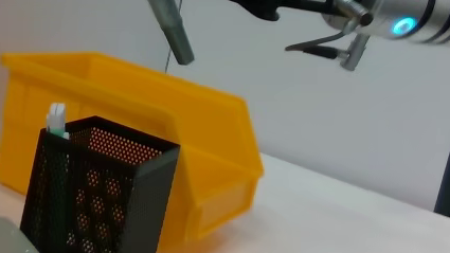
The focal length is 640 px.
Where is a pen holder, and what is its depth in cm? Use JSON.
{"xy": [100, 182], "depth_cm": 39.3}
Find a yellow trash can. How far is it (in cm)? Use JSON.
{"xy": [203, 119], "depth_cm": 61.7}
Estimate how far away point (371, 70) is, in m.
0.854
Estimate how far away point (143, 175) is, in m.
0.395
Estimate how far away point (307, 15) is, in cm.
88.7
